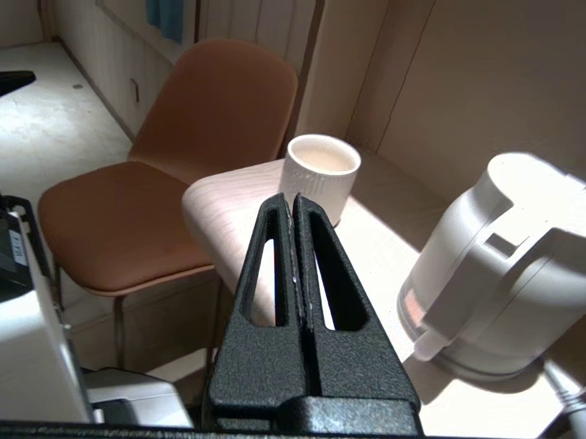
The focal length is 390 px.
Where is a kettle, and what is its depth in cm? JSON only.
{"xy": [510, 268], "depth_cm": 27.1}
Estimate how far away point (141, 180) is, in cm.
107.3
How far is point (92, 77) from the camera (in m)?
2.742
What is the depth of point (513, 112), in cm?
54.7
